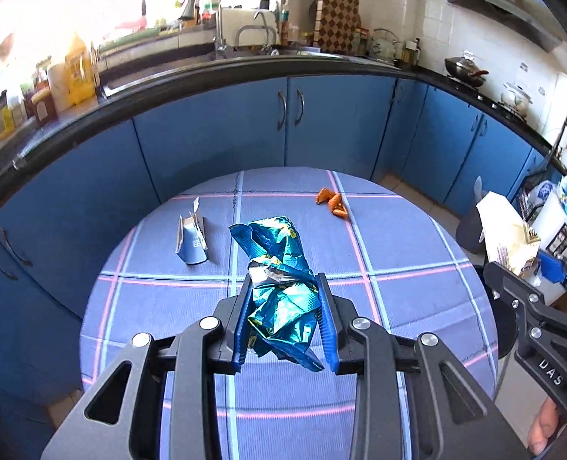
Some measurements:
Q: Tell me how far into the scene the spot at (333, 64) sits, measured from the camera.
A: 52.9 centimeters
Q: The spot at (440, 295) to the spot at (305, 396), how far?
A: 21.5 centimeters
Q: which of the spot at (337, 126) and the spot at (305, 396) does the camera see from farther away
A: the spot at (337, 126)
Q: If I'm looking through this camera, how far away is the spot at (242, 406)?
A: 16.7 centimeters
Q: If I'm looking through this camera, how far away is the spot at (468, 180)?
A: 104.7 centimeters
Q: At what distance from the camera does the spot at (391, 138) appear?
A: 114.6 centimeters
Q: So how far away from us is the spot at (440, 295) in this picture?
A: 24.7 centimeters
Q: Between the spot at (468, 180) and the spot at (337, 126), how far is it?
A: 100.5 centimeters
